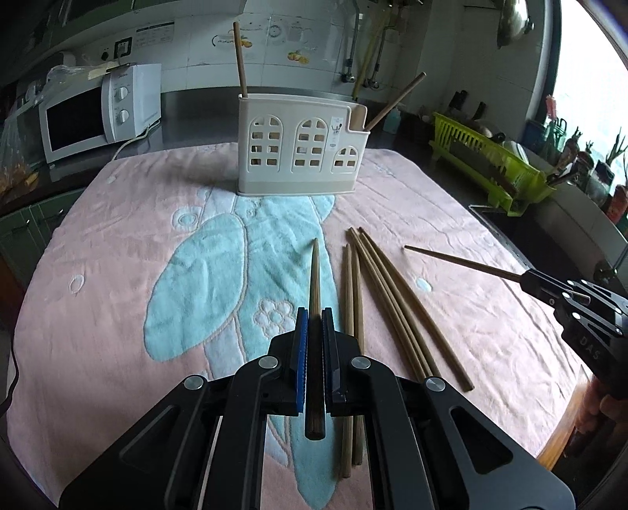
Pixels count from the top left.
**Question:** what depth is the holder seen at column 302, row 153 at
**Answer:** The camera is 31.8 centimetres from the holder seen at column 302, row 153.

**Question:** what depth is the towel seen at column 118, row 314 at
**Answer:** The camera is 16.4 centimetres from the towel seen at column 118, row 314.

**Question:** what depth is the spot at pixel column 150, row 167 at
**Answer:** The camera is 37.5 centimetres from the spot at pixel column 150, row 167.

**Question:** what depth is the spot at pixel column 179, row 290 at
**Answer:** The camera is 20.1 centimetres from the spot at pixel column 179, row 290.

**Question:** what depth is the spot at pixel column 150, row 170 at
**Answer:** The camera is 36.6 centimetres from the spot at pixel column 150, row 170.

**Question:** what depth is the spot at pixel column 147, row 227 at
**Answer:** The camera is 25.3 centimetres from the spot at pixel column 147, row 227.

